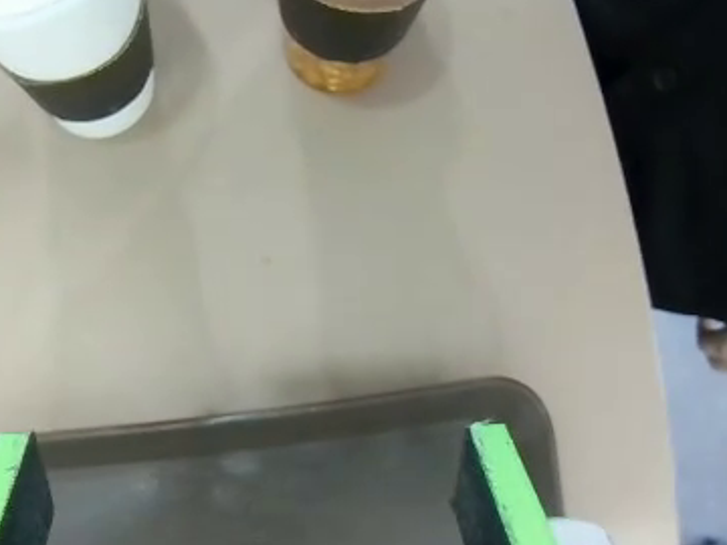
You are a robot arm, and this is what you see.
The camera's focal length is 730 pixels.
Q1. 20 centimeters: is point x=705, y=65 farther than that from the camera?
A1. Yes

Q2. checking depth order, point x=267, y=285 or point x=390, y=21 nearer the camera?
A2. Point x=390, y=21

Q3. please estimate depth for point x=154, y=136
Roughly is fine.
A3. 37 centimeters

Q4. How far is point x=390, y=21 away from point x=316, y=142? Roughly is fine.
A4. 10 centimeters

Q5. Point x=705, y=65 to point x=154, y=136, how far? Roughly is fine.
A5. 31 centimeters

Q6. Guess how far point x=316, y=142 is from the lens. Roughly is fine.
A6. 38 centimeters

